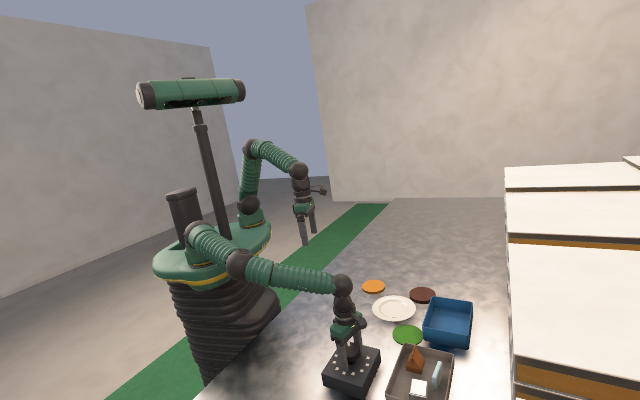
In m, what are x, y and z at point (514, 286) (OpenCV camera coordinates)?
(0.531, 0.236, 0.833)

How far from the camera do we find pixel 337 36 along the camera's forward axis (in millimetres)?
5234

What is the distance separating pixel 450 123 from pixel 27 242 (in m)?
6.408

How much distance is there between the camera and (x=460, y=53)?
443.9cm

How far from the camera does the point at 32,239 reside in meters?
4.313

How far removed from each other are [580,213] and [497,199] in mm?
1248

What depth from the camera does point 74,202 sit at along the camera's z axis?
4739 mm

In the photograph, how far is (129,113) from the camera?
544.3 cm

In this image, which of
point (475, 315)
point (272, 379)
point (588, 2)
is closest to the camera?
point (272, 379)

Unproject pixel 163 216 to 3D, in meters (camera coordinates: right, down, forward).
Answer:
(-3.072, 0.324, 5.988)

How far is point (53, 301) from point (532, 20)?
699.0 centimetres

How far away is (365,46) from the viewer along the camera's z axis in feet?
16.592

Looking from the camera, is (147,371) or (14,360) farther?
(14,360)

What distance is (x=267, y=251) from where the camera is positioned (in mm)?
4230

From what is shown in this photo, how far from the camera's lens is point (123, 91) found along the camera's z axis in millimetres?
5357

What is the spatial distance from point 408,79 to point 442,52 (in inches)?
23.40

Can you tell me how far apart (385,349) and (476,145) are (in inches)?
174.19

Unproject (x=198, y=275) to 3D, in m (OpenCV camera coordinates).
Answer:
(-0.440, 0.274, 1.105)

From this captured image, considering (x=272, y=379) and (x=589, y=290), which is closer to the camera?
(x=589, y=290)

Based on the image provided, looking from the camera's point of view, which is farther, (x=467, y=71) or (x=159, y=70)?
(x=159, y=70)

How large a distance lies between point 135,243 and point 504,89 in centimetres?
650.1

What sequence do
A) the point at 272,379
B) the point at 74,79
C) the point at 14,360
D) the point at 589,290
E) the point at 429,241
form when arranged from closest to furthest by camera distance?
the point at 589,290, the point at 272,379, the point at 429,241, the point at 14,360, the point at 74,79

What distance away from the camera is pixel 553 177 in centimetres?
175.1
